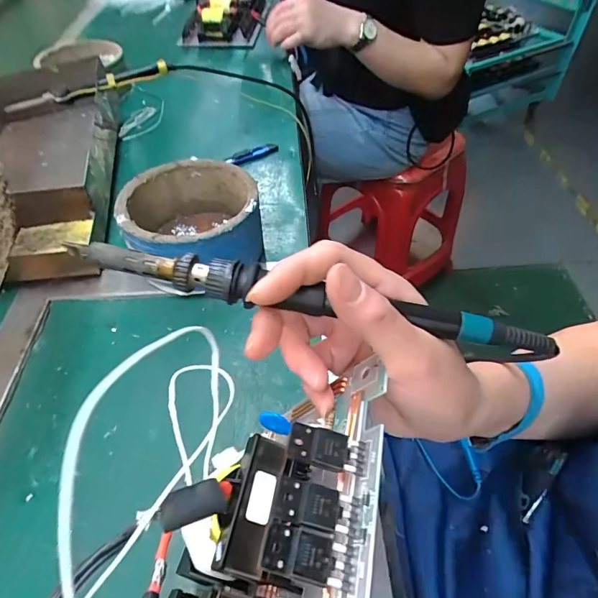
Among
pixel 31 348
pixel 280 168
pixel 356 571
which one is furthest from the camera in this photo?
pixel 280 168

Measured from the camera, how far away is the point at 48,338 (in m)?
0.35

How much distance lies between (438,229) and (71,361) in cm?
131.2

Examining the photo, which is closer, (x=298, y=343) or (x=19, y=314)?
(x=298, y=343)

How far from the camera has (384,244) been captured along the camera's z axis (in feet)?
4.41

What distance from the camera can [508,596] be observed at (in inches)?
11.32

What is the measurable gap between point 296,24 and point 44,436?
651mm

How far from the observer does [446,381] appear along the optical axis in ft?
0.63

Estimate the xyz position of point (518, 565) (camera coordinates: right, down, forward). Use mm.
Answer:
(153, 186, 290)

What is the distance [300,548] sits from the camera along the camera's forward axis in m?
0.15

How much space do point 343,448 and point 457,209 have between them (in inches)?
47.93

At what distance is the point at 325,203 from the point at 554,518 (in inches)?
37.23

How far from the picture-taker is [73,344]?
0.35 m

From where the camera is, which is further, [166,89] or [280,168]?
[166,89]

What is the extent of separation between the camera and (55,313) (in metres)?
0.37

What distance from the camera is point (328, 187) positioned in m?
1.06

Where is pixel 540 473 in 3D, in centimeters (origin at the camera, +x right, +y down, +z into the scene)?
(17.3, 12.5, 29.9)

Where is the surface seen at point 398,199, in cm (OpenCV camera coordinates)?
(26.3, -26.3, 110.2)

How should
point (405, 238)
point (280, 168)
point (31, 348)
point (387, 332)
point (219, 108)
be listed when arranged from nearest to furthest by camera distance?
point (387, 332)
point (31, 348)
point (280, 168)
point (219, 108)
point (405, 238)

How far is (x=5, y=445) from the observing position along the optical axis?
0.29 meters

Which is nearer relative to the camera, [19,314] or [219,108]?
[19,314]

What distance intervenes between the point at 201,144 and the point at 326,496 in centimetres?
63.8

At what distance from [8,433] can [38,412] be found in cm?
2.2
